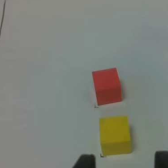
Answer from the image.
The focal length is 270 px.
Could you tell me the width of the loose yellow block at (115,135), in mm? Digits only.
40
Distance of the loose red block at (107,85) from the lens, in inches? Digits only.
16.3
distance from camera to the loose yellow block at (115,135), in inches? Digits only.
14.2
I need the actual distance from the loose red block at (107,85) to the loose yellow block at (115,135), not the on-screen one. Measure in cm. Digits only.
8.8
